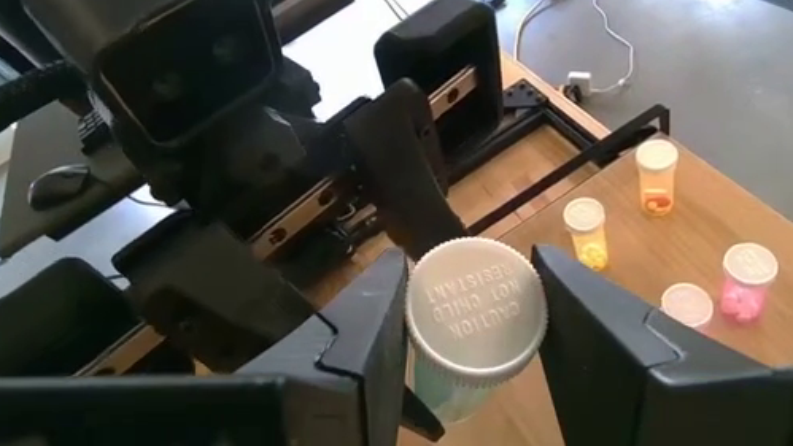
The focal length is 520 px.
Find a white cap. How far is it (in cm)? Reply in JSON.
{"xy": [477, 310], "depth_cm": 9.1}
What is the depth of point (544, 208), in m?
0.432
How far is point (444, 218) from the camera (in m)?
0.146
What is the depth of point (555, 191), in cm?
44.7
